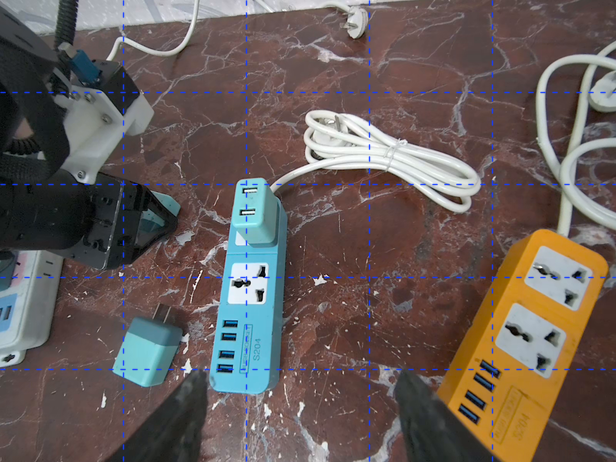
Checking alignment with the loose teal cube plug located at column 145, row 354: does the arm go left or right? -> left
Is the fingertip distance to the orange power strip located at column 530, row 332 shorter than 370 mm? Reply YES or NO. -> YES
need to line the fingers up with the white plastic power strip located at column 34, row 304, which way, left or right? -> left
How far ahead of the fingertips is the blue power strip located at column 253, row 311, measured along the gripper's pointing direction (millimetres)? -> 105
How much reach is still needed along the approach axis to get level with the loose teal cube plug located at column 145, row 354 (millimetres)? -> 93
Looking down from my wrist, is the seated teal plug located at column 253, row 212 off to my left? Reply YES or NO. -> YES
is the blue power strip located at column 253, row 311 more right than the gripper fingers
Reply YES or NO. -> NO
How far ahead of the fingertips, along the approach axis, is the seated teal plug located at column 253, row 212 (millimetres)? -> 123
